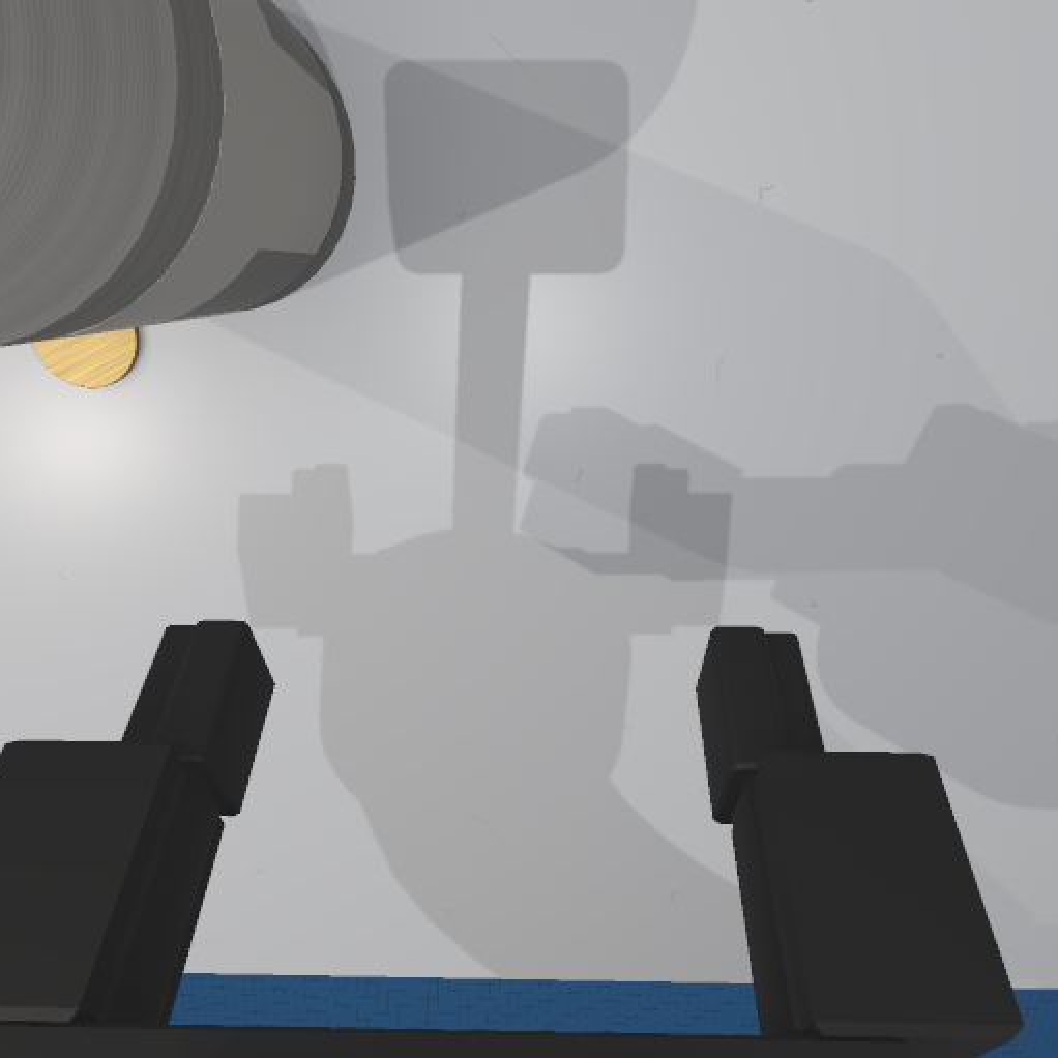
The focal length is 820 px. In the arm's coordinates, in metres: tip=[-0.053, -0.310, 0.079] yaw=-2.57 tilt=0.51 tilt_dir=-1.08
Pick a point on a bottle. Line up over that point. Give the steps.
Bottle: at (54, 166)
Going straight down, the gripper lands at: (495, 507)
Gap right in the picture: about -0.039 m
Gap up in the picture: about 0.065 m
Picture right, in the arm's axes = (cos(yaw), sin(yaw)) = (cos(-2.57), sin(-2.57)) = (-0.841, -0.541)
Picture up, in the arm's axes = (-sin(yaw), cos(yaw)) = (0.541, -0.841)
Move = gap right * picture right + gap up * picture up = -0.039 * (-0.841, -0.541) + 0.065 * (0.541, -0.841) = (0.068, -0.034) m
Target = tip + move = (-0.053, -0.310) + (0.068, -0.034) = (0.015, -0.344) m
Distance to move = sqrt(0.068^2 + (-0.034)^2) = 0.076 m
Lined up before moving (within 0.02 m)? 0.076 >= 0.02, so no
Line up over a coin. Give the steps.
Coin: at (92, 357)
Going straight down, the gripper lands at: (495, 507)
Gap right in the picture: about -0.091 m
Gap up in the picture: about 0.036 m
Picture right, in the arm's axes = (cos(yaw), sin(yaw)) = (cos(-2.57), sin(-2.57)) = (-0.841, -0.541)
Picture up, in the arm's axes = (-sin(yaw), cos(yaw)) = (0.541, -0.841)
Move = gap right * picture right + gap up * picture up = -0.091 * (-0.841, -0.541) + 0.036 * (0.541, -0.841) = (0.096, 0.019) m
Target = tip + move = (-0.053, -0.310) + (0.096, 0.019) = (0.043, -0.291) m
Distance to move = sqrt(0.096^2 + 0.019^2) = 0.098 m
Lined up before moving (within 0.02 m)? 0.098 >= 0.02, so no
